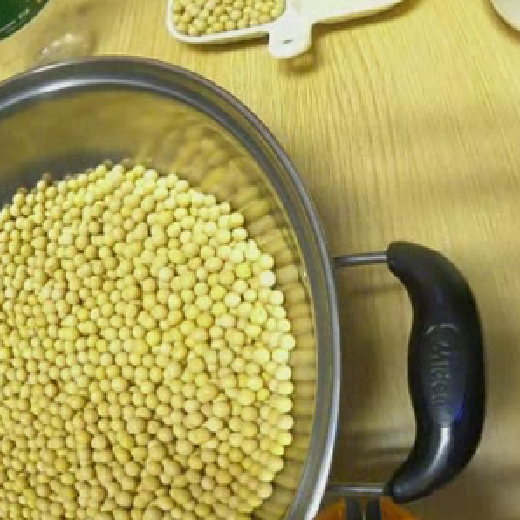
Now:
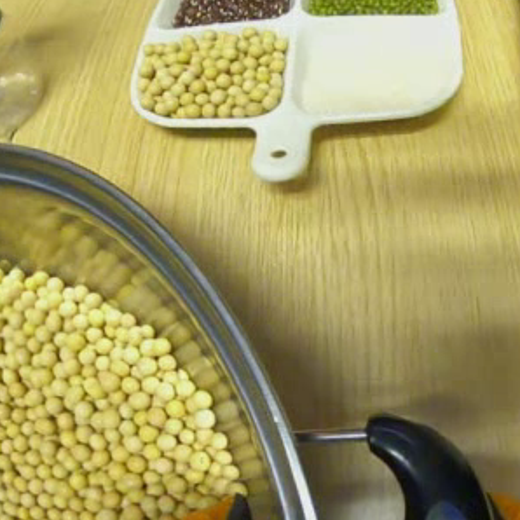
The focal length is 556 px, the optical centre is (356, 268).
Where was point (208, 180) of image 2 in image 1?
[237, 77]
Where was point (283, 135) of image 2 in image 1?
[290, 30]
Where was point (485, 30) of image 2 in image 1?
out of view
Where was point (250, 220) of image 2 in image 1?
[273, 99]
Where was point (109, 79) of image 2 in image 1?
[146, 23]
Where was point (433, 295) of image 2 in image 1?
[423, 127]
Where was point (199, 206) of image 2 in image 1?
[235, 95]
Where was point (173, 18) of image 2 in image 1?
out of view
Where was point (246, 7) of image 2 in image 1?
out of view
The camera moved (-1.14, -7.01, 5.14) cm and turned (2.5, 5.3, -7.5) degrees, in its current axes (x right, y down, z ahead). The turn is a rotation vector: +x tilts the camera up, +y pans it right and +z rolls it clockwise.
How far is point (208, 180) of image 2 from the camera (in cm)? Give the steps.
In image 1: (237, 77)
Lens distortion: too large to triangulate
Depth ≈ 22.2 cm
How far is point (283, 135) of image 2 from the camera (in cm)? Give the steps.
In image 1: (290, 30)
Lens distortion: too large to triangulate
Depth ≈ 20.8 cm
